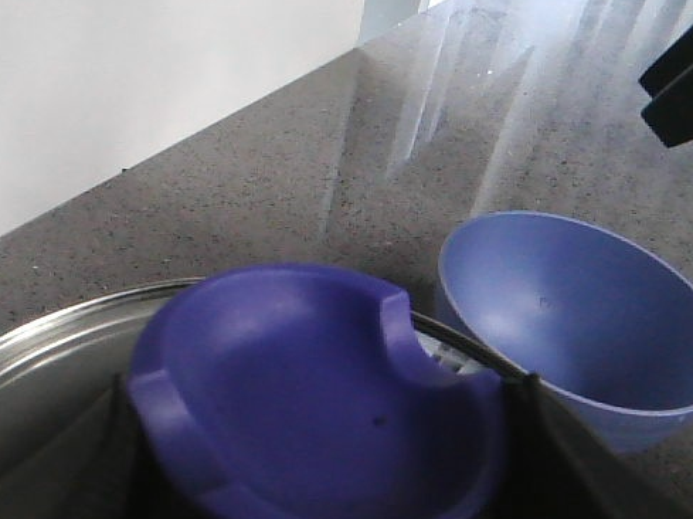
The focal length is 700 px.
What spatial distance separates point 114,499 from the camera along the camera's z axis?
0.293 ft

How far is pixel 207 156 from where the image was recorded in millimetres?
504

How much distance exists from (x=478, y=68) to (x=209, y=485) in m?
0.708

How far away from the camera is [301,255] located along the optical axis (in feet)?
1.444

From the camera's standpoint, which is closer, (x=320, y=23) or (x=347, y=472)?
(x=347, y=472)

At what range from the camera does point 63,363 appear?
0.175m

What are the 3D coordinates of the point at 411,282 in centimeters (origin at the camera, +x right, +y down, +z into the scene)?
(4.1, 1.5, 44.1)

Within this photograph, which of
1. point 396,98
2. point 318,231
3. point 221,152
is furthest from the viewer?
point 396,98

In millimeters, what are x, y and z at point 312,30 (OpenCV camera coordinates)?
(-32, -214, 643)

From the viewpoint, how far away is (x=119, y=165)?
18.71 inches

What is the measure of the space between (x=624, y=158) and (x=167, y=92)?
1.354 feet

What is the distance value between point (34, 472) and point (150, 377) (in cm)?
2.6

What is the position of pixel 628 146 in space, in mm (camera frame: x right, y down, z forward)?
(266, -107, 667)

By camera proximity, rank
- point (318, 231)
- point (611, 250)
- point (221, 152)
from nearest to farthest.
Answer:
1. point (611, 250)
2. point (318, 231)
3. point (221, 152)

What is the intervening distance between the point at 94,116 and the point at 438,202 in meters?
0.249

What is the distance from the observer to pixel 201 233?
0.438 metres

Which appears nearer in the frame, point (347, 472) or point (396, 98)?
point (347, 472)

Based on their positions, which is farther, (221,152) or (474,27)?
(474,27)

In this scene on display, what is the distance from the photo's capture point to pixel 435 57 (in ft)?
2.449

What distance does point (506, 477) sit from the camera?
0.107 m

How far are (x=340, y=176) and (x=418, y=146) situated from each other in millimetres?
96

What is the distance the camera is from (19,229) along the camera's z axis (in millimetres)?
405
